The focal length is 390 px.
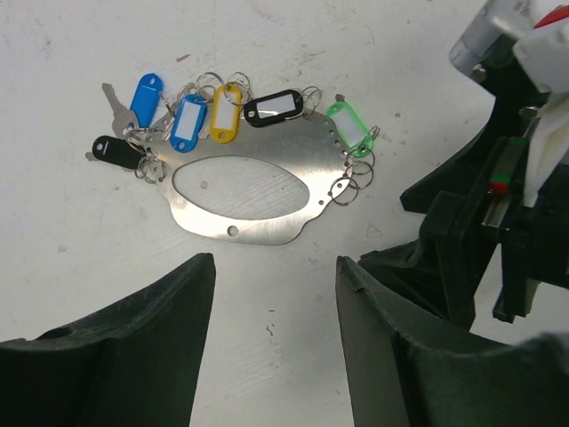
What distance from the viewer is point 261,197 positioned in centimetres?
31.5

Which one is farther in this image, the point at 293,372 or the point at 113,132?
the point at 113,132

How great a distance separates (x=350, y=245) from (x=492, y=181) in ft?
0.532

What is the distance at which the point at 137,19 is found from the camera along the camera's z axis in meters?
0.332

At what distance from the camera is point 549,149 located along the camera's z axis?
0.139 meters

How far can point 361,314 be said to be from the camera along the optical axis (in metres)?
0.096

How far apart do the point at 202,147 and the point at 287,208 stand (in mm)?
88

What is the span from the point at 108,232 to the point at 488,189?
0.957 feet

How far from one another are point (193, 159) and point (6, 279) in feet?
0.650

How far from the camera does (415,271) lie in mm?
203

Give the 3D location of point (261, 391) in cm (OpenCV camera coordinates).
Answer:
(-1.8, 14.5, 30.9)

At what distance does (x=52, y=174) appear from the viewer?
1.098 ft

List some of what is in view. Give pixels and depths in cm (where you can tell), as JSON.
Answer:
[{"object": "keyring", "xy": [268, 219]}, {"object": "bare silver key", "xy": [118, 111], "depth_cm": 33.1}]

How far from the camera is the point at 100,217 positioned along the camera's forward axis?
329 millimetres

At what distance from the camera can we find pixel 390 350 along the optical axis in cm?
6.8

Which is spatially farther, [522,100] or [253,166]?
[253,166]

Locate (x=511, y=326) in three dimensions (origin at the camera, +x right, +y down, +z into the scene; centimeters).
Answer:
(17.5, 8.7, 29.2)

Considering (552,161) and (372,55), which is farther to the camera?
(372,55)
